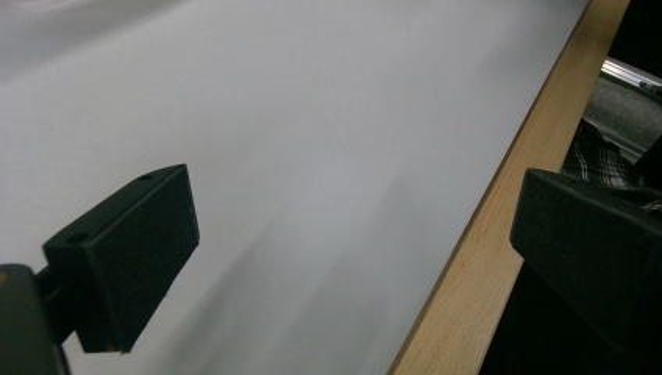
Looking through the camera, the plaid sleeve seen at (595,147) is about 11.3 inches away.
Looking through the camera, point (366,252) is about 5.3 inches away.
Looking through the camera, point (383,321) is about 4.7 inches away.
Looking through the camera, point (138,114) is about 6.1 inches away.
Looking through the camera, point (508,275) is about 5.6 inches away.
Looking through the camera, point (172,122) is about 6.2 inches away.
